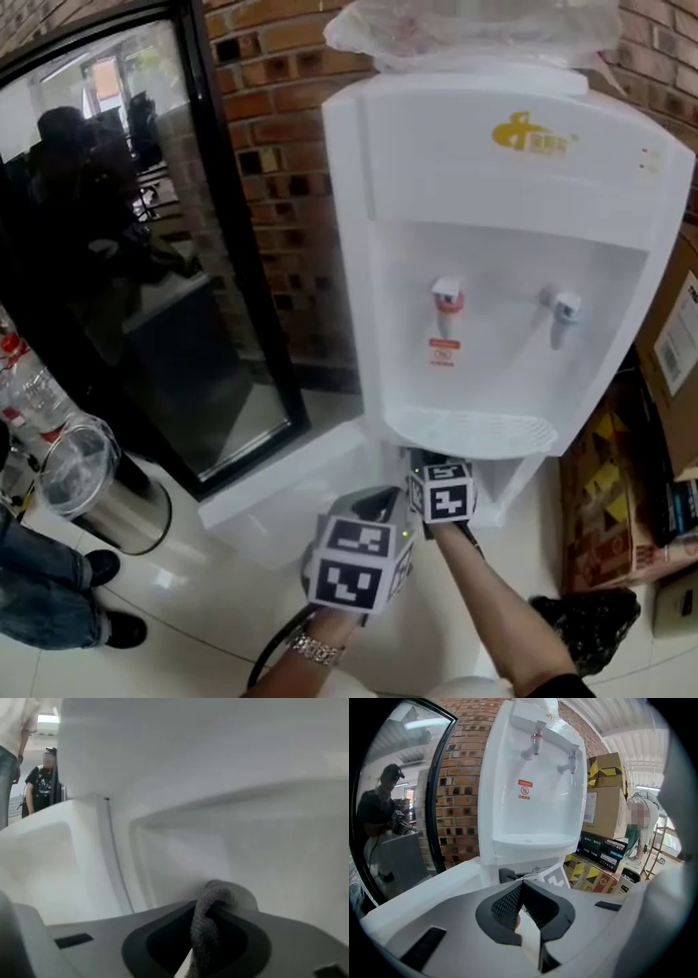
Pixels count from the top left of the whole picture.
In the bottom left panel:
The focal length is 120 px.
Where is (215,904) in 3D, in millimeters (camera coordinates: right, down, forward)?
(31, 54, 85)

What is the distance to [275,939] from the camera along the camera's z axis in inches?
1.36

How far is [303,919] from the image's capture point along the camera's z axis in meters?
0.099

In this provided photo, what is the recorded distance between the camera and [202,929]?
76 millimetres

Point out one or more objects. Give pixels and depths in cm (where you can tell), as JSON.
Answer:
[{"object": "crumpled grey cloth", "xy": [201, 939], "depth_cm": 7.4}, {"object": "white plastic water dispenser cabinet", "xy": [304, 838]}]

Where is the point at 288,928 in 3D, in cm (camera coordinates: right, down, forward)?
(5.9, 5.0, 3.8)

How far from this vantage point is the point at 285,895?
119 mm

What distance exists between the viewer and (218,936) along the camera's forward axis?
2.89 inches

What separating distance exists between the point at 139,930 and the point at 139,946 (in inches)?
0.46

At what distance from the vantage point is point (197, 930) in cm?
7.6

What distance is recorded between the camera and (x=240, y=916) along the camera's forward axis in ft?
0.204

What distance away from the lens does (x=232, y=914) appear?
0.067 meters

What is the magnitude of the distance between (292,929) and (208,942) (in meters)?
0.062
